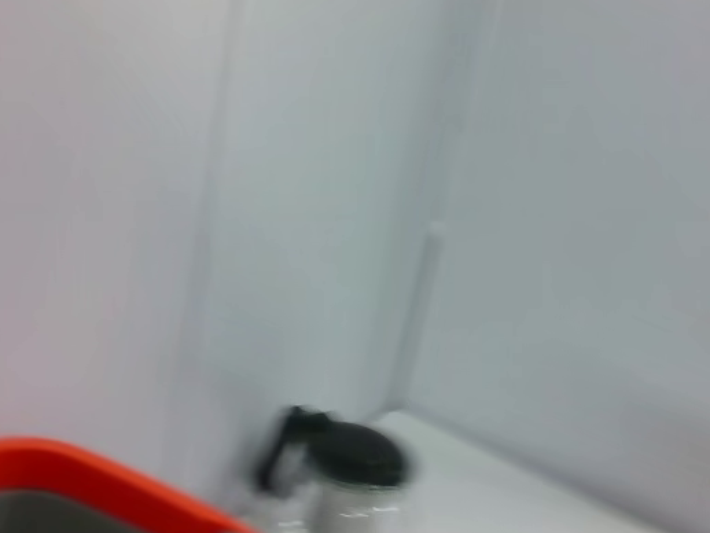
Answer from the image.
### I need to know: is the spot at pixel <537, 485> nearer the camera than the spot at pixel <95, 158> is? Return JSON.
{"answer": false}

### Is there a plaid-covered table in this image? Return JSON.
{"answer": false}

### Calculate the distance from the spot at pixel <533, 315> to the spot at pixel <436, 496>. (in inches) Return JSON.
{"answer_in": 8.3}

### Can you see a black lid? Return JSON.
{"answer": true}

